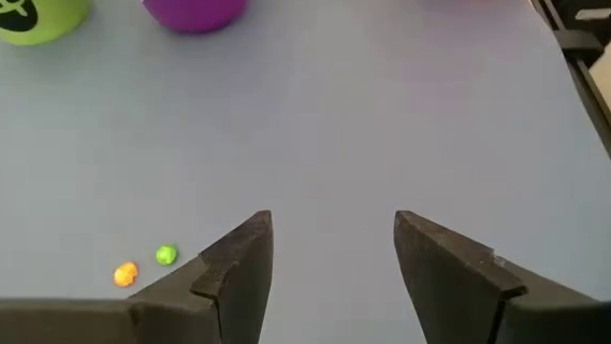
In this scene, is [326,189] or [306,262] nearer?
[306,262]

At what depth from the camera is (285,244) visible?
25.2 cm

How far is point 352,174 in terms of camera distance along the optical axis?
0.28 meters

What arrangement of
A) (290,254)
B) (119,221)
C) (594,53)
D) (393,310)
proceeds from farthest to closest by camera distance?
(594,53)
(119,221)
(290,254)
(393,310)

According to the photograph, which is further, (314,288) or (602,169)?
(602,169)

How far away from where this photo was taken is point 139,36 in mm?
385

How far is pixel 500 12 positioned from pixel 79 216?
1.464 feet

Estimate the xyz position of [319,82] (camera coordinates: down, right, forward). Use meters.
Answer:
(-0.085, 0.013, 0.331)

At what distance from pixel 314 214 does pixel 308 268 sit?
0.04 metres

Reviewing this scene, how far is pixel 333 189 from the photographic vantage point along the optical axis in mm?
272

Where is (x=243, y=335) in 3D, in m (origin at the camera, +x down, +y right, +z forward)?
(0.035, -0.013, 0.075)

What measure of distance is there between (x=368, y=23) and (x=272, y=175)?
20.6 centimetres

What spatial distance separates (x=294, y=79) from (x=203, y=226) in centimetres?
16.3

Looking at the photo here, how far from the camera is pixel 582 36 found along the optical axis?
33.6cm

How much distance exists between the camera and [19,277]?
0.25 meters

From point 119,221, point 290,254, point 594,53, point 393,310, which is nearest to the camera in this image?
point 393,310

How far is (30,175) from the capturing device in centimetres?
29.8

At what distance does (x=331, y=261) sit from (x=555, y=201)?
0.17 m

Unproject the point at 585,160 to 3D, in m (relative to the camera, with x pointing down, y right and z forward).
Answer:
(-0.009, 0.219, 0.271)

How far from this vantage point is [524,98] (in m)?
0.30

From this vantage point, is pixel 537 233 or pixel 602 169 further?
pixel 602 169

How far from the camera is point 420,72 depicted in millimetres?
329

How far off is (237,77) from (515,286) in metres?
0.32
